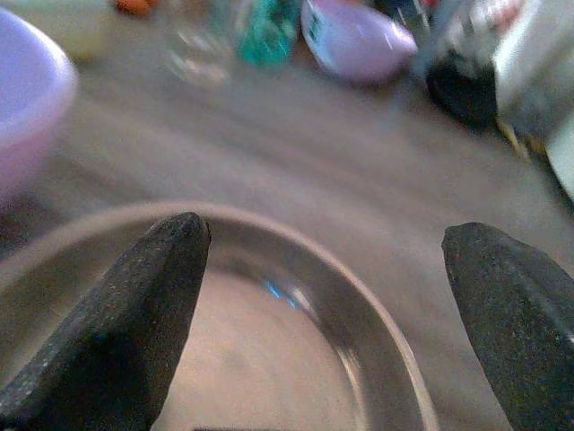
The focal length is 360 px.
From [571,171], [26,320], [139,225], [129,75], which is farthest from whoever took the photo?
[571,171]

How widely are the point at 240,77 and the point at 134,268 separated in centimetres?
29.3

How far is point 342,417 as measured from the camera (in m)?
0.138

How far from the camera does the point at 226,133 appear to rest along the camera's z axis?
25.8cm

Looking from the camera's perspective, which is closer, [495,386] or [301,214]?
[495,386]

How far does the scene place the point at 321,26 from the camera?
380mm

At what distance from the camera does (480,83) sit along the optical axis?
44.0 centimetres

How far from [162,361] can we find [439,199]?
268mm

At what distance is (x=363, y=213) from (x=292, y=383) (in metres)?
0.132

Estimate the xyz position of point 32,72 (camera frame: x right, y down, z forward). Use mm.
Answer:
(-105, -57, 150)

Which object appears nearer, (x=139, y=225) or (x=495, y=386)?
(x=495, y=386)

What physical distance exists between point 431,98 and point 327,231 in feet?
1.101

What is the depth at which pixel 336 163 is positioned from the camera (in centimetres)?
27.9

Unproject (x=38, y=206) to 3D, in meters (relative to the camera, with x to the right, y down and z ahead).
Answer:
(-0.111, -0.002, 0.162)

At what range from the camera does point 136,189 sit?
0.191m

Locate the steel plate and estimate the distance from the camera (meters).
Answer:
(386, 323), 0.160 meters

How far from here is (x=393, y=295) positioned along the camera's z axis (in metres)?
0.198

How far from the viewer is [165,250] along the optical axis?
7.3 cm
